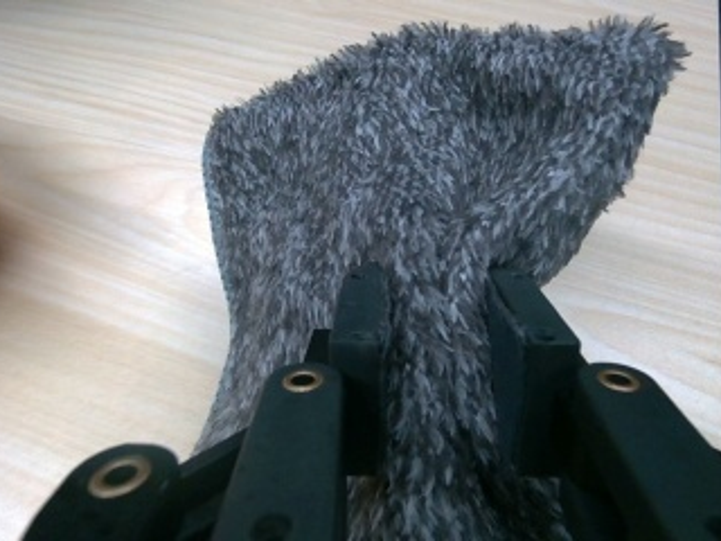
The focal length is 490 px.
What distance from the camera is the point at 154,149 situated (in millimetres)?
243

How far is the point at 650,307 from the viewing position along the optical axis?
0.607ft

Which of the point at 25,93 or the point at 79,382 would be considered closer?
the point at 79,382

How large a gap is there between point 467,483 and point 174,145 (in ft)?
0.719

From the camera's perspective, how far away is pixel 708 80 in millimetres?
254

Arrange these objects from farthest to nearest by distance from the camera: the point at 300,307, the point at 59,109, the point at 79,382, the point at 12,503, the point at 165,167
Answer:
the point at 59,109 > the point at 165,167 > the point at 79,382 > the point at 12,503 > the point at 300,307

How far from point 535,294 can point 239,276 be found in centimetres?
9.0

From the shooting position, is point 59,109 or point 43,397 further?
point 59,109

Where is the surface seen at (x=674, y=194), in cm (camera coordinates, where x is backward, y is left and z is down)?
(-21.5, -14.4, -3.5)

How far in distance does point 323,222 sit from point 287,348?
38mm

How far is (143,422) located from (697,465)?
163 millimetres

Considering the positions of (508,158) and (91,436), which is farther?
(91,436)

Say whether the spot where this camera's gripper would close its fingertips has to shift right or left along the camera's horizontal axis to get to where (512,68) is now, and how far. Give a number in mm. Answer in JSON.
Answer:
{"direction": "right", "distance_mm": 23}

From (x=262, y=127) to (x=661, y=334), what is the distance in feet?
0.536

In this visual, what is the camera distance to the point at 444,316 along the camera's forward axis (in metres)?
0.094

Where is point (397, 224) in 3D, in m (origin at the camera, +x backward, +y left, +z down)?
(-0.113, -0.009, -0.011)

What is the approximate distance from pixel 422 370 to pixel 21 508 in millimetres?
140

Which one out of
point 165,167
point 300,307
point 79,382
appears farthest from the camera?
point 165,167

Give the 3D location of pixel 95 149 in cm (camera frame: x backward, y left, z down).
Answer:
(-24.4, 12.8, -5.8)

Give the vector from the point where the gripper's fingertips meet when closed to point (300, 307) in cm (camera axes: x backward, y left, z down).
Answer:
(-0.5, 3.0, 0.0)

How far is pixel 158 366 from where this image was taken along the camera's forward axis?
0.593 feet

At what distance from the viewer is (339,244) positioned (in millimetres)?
121

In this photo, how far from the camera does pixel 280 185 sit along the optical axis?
15.7cm

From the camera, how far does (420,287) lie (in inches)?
3.86

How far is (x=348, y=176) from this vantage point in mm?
136

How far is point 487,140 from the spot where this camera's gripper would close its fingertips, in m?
0.053

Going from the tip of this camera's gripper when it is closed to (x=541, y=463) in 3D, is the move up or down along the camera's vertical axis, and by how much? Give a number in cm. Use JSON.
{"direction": "down", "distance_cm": 2.2}
